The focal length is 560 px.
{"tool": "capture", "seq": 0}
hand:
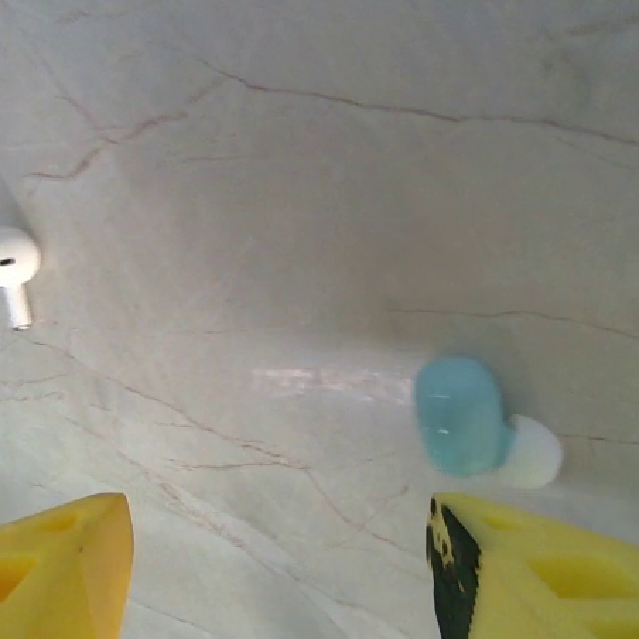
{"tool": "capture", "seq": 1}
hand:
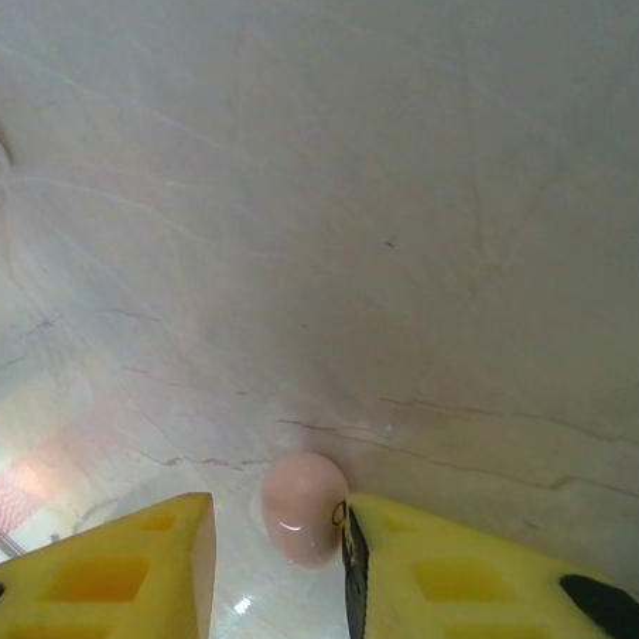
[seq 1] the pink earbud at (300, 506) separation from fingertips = 0.5 centimetres
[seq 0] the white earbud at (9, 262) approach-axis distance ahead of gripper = 6.7 centimetres
